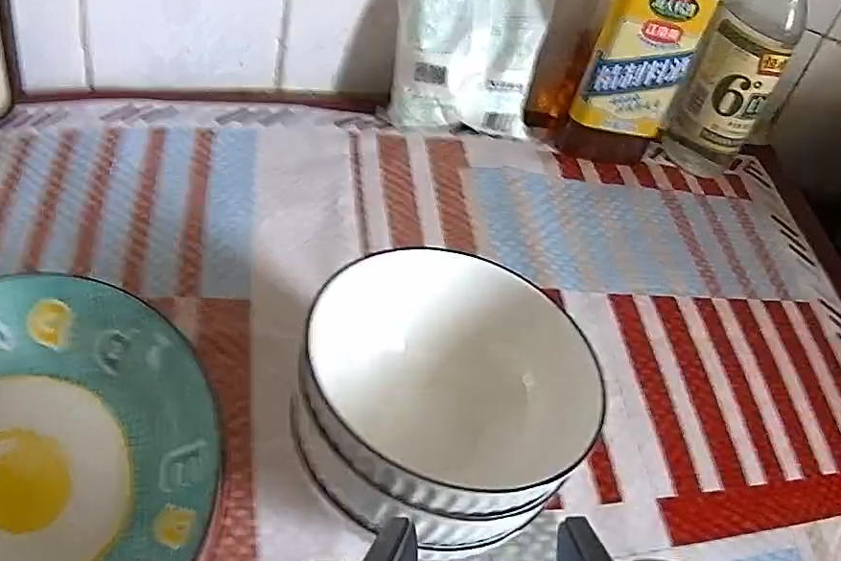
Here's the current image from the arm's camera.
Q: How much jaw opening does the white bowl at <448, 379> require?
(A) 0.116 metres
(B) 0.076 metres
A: (A)
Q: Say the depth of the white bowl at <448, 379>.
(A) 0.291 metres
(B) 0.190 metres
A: (A)
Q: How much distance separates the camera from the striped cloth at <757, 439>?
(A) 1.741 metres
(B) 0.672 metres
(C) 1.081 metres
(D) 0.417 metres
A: (D)
